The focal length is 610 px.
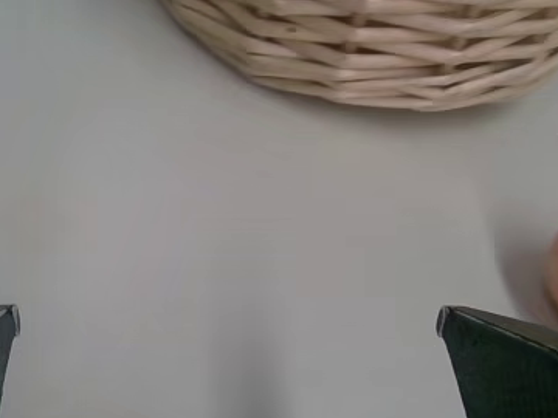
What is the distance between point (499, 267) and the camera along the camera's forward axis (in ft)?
0.666

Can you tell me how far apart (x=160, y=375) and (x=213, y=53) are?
0.133 m

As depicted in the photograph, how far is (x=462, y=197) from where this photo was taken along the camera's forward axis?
0.217 meters

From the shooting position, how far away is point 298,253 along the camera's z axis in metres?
0.189

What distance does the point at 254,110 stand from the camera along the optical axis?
0.725ft

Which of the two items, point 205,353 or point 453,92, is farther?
point 453,92

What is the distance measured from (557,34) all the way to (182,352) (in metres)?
0.171

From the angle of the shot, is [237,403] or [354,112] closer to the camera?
[237,403]

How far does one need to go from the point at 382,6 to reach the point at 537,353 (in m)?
0.141

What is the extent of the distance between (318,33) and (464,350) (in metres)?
0.136

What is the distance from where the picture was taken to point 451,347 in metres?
0.104

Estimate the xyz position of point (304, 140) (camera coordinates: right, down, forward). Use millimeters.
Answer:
(8, -23, 217)

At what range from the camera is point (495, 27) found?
21.3 centimetres

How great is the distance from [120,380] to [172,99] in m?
0.104

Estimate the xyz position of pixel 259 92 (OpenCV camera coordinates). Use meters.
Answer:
(-0.008, -0.042, 0.228)

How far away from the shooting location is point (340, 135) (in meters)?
0.222

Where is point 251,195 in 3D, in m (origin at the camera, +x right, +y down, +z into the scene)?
(-0.009, -0.004, 0.197)

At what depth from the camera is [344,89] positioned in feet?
0.724

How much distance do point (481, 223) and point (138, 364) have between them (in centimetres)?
12.2

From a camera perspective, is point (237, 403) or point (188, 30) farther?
point (188, 30)

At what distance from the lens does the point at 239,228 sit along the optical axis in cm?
19.0
